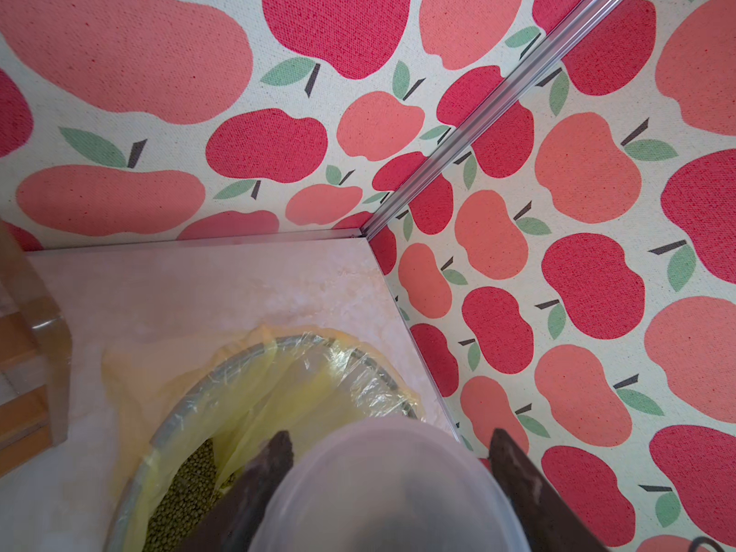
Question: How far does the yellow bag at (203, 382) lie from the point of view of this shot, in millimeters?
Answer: Approx. 206 mm

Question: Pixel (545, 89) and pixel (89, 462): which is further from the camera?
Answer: Pixel (545, 89)

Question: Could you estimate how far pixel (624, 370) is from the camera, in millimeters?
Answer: Approx. 514 mm

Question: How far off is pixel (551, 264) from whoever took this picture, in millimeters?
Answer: Approx. 573 mm

